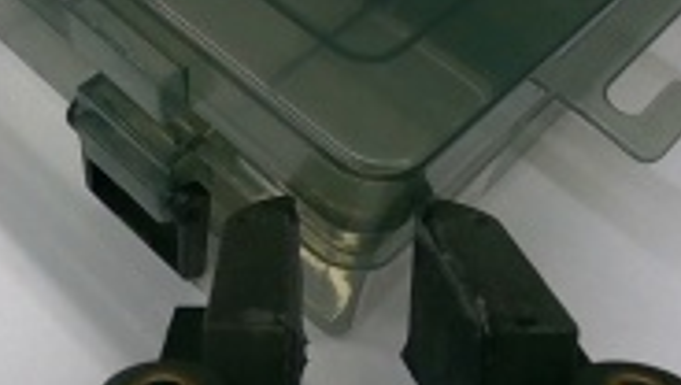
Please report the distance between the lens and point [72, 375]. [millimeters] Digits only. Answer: 128
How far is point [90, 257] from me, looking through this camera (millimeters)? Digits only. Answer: 140
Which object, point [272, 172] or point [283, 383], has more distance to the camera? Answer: point [272, 172]
